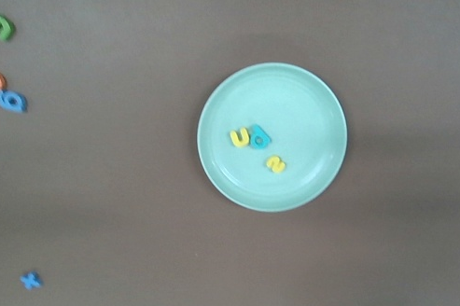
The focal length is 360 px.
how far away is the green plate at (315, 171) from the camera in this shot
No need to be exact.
about 51 cm
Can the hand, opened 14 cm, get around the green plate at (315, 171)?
no
